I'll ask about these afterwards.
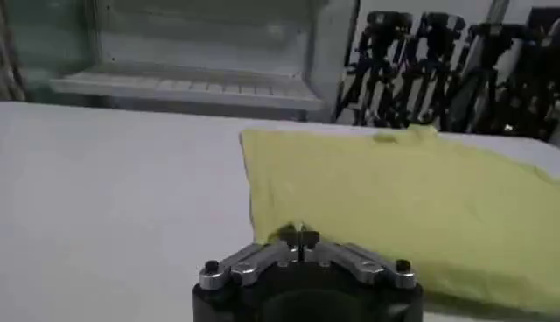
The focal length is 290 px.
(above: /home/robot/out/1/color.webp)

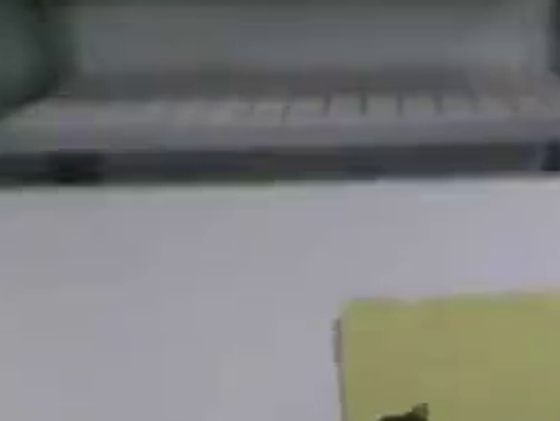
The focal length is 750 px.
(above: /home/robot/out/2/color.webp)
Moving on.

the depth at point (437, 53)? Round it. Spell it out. one hundred forty-two centimetres
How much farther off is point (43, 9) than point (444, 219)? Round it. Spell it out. eighty-eight centimetres
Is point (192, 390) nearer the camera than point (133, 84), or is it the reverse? point (192, 390)
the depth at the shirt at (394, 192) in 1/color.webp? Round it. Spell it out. thirty-eight centimetres
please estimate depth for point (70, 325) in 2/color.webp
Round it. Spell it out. forty-seven centimetres
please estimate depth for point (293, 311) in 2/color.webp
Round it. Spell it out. forty-six centimetres
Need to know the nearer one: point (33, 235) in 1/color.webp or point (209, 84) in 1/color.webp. point (33, 235) in 1/color.webp
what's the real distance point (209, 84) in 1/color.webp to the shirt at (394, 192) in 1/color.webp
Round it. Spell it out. eighty-nine centimetres
